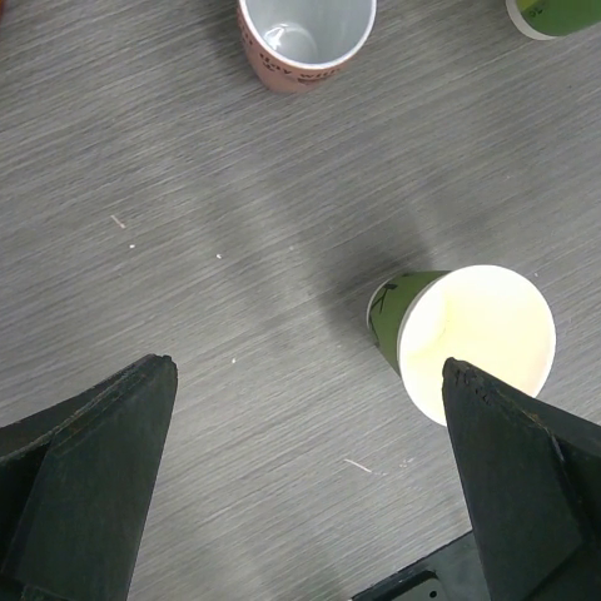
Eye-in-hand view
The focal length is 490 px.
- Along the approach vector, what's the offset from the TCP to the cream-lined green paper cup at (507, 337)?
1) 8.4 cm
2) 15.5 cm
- 1
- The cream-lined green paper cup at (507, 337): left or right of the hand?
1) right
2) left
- 1
